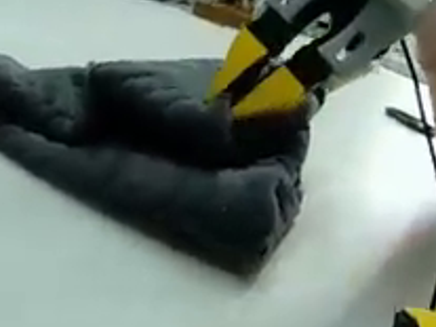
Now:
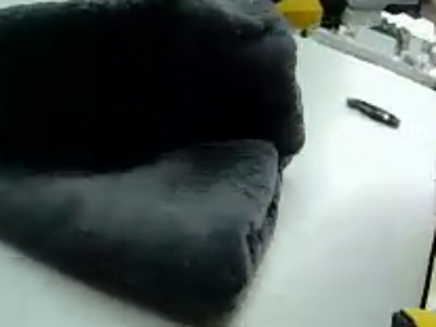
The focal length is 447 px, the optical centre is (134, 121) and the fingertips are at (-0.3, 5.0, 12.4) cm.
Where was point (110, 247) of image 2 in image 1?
[157, 197]
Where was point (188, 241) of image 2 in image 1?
[225, 191]
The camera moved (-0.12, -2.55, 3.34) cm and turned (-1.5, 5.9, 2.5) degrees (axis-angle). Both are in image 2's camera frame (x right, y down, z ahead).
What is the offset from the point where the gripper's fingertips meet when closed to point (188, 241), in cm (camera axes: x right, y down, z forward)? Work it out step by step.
Same point in image 1: (225, 191)
Lens distortion: small
Corrected for the turn = (225, 191) rotated by (1.5, -5.9, -2.5) degrees = (180, 175)
Shift in y = 175 - 241 = -66 px
Pixels from centre = 175 - 121 = 54 px
Depth = (focal length * move down - pixels from centre * move ahead) / shift = (447 * (-2.55) - 54 * 3.34) / (-66) = (-1139.85 - 180.36) / (-66) = -1320.21 / (-66) = 20.0 cm
Right of the camera: about 2.5 cm
Down from the camera: about 5.6 cm
From the fingertips = (right, down, depth) - fingertips = (2.5, 5.6, 20.0) - (-0.3, 5.0, 12.4) = (2.8, 0.6, 7.6) cm
Between the fingers? no
